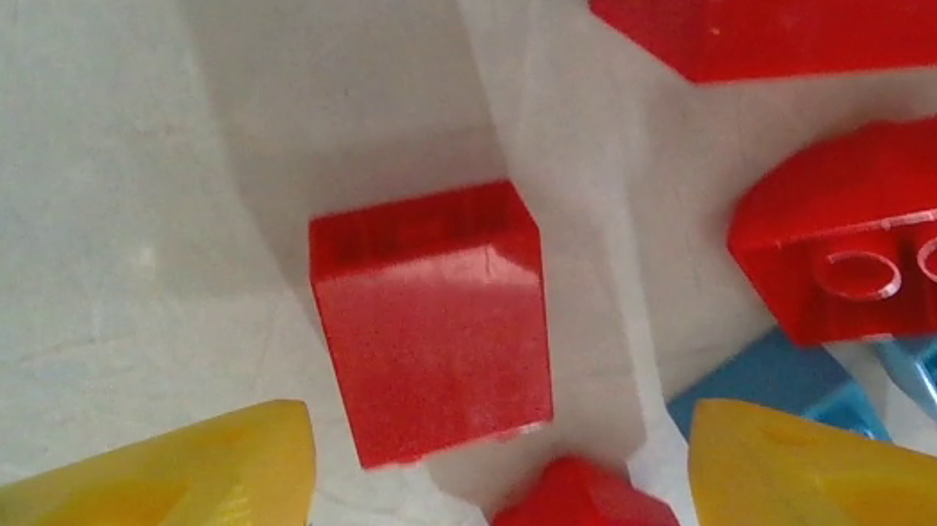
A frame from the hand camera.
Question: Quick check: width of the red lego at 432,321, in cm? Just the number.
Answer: 3.1

